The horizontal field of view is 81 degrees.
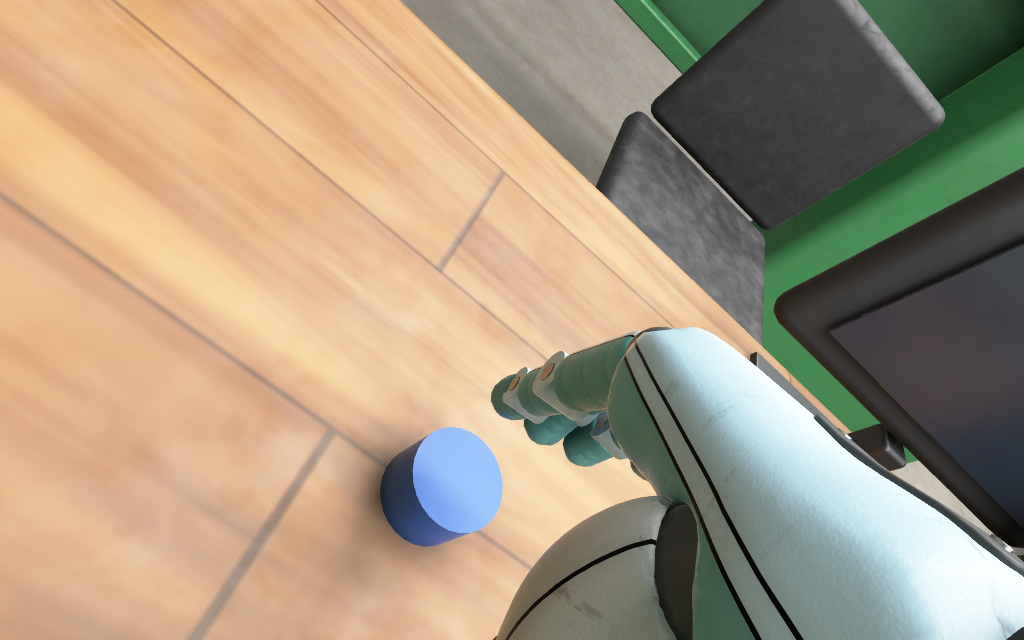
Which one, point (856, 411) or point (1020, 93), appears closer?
point (1020, 93)

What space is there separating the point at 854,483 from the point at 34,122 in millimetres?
314

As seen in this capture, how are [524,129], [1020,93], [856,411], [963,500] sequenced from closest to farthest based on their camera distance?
[524,129] → [963,500] → [1020,93] → [856,411]

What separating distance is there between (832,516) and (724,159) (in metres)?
1.527

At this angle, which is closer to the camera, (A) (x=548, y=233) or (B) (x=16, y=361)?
(B) (x=16, y=361)

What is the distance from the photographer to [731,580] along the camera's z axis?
7.8 cm

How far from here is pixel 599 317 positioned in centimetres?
42.8

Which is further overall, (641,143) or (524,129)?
(641,143)

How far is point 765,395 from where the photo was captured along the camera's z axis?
4.24 inches

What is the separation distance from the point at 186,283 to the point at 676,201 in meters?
1.222

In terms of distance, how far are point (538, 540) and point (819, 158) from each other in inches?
54.25

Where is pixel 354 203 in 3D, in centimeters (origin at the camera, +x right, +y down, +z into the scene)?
(-8.8, -6.5, 33.7)

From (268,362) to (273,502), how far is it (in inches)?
2.38

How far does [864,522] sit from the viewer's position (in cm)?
7.4

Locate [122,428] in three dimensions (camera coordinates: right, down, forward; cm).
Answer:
(-14.2, 4.0, 22.0)

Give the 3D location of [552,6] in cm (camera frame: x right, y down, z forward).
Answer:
(18.2, -140.9, 271.8)

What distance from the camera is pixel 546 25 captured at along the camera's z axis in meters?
2.592

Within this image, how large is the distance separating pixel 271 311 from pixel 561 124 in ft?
7.080

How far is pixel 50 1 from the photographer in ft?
0.916

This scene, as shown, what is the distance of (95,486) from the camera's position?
208mm

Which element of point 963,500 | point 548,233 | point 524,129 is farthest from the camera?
point 963,500

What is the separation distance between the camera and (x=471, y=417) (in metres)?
0.319

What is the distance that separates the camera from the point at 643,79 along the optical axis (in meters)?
2.988
